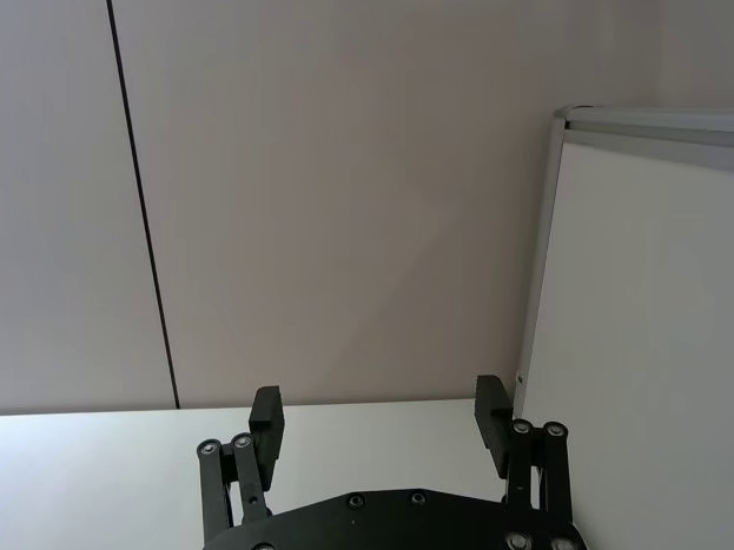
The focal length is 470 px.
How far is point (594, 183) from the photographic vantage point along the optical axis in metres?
0.403

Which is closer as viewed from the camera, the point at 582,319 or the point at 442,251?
the point at 582,319

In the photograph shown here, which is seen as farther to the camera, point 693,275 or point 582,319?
point 582,319

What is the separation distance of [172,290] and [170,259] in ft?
0.125

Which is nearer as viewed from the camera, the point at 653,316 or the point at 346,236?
the point at 653,316

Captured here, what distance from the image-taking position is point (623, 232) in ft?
1.191

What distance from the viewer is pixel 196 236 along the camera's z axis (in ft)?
1.682

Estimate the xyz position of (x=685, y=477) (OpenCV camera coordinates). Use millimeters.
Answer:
(208, 133, 301)

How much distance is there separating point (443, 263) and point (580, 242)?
0.512 ft

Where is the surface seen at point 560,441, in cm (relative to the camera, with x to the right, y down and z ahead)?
(6.0, 5.1, 14.3)

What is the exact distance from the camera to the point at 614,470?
37.8cm

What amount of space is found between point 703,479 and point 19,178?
647 millimetres

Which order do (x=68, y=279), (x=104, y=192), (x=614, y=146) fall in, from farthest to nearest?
1. (x=68, y=279)
2. (x=104, y=192)
3. (x=614, y=146)

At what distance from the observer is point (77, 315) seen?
54.0 centimetres

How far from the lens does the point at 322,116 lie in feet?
1.549

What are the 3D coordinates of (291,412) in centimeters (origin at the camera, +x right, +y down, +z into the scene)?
(-9.5, 17.4, 58.4)

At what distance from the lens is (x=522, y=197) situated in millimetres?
512

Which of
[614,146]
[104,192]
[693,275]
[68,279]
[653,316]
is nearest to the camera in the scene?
[693,275]

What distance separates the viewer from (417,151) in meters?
0.489

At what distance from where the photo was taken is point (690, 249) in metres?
0.296

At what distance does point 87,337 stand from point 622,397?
22.44 inches

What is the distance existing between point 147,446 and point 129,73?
401 millimetres

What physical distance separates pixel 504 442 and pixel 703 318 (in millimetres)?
216
